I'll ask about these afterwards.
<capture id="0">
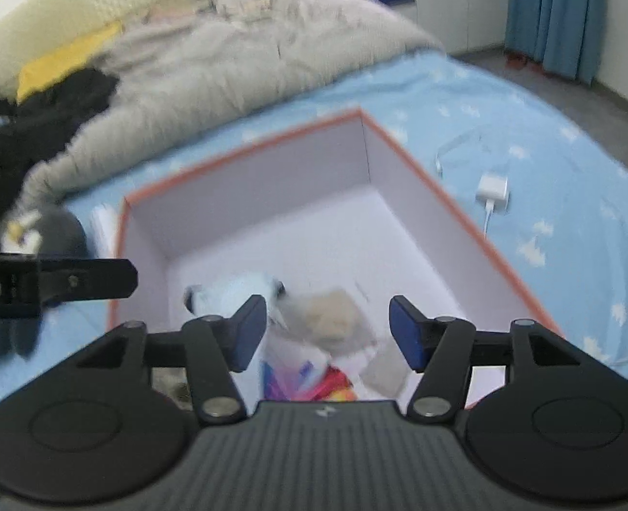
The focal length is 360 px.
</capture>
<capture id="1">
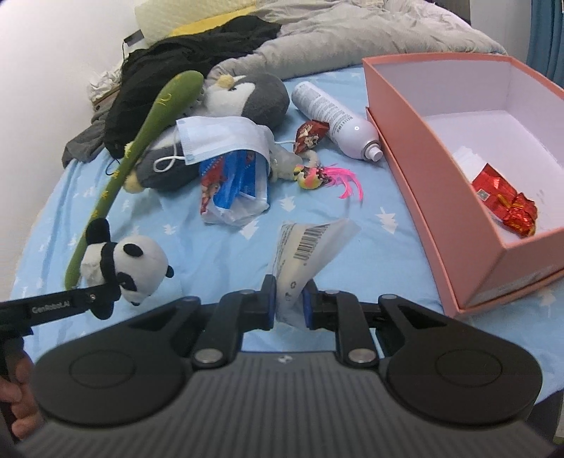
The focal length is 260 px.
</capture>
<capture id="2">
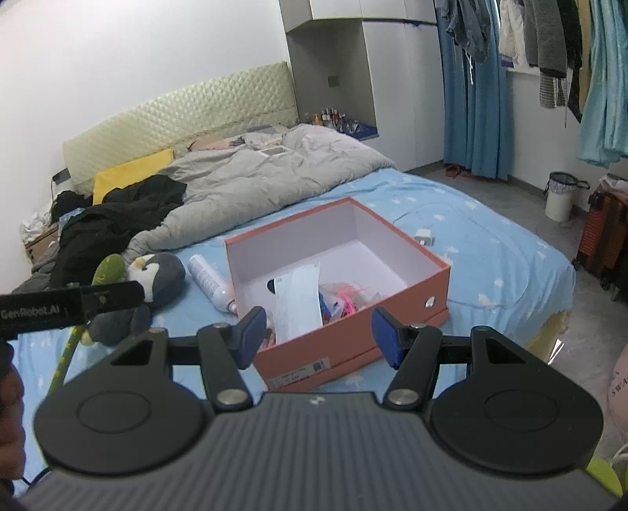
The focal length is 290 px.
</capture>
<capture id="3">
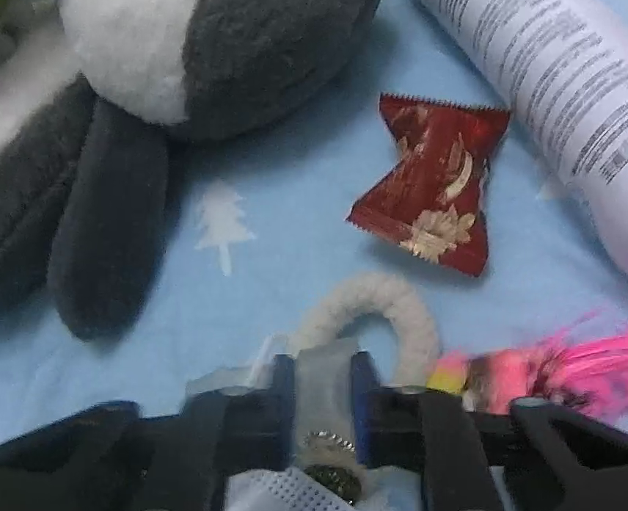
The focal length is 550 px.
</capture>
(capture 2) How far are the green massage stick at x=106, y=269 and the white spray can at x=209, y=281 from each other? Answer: The vector from the green massage stick at x=106, y=269 to the white spray can at x=209, y=281 has a length of 25.4 centimeters.
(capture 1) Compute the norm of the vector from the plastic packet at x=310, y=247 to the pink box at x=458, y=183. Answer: The actual distance between the plastic packet at x=310, y=247 and the pink box at x=458, y=183 is close to 11.5 centimeters.
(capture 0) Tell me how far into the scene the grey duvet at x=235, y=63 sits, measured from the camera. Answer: Seen from the camera, the grey duvet at x=235, y=63 lies at a depth of 64.1 centimeters.
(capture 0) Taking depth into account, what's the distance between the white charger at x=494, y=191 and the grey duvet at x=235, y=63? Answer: Taking depth into account, the white charger at x=494, y=191 and the grey duvet at x=235, y=63 are 54.8 centimeters apart.
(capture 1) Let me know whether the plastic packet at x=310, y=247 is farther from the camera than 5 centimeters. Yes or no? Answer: yes
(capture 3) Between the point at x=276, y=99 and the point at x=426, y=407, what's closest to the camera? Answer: Of the point at x=276, y=99 and the point at x=426, y=407, the shallower in depth is the point at x=426, y=407.
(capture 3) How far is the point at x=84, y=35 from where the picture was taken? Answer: The camera's distance to the point at x=84, y=35 comes out to 19.5 centimeters.
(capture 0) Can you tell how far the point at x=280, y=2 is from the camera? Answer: The estimated depth of the point at x=280, y=2 from the camera is 98.6 centimeters.
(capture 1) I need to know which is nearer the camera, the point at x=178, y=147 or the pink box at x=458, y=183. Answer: Between the point at x=178, y=147 and the pink box at x=458, y=183, the one closer to the camera is the pink box at x=458, y=183.
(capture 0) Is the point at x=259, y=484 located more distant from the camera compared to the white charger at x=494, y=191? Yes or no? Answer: no
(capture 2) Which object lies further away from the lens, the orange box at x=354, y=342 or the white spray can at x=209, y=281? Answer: Comparing how far the orange box at x=354, y=342 and the white spray can at x=209, y=281 are from the camera, the farther is the white spray can.
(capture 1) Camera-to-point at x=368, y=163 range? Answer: The image puts the point at x=368, y=163 at a depth of 34.5 centimeters.
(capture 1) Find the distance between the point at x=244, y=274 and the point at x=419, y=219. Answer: The distance of the point at x=244, y=274 from the point at x=419, y=219 is about 19.5 centimeters.
